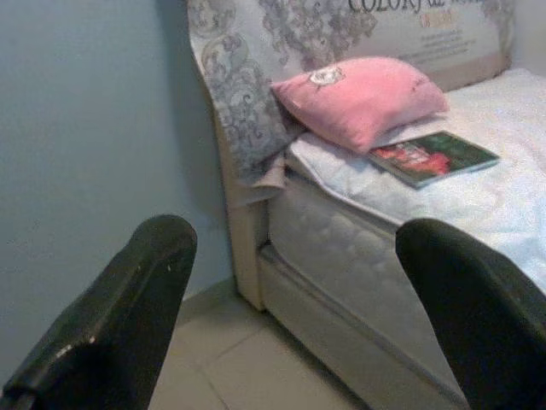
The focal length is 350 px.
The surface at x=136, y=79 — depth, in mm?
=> About 763 mm.
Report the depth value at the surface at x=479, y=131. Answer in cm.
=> About 79.7 cm.
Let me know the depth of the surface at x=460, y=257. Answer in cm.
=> About 7.6 cm.
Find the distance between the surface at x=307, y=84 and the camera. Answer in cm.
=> About 76.0 cm.
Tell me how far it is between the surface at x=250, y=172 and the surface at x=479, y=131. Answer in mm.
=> About 535 mm.
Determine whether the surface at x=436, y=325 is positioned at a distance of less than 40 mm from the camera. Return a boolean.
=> False
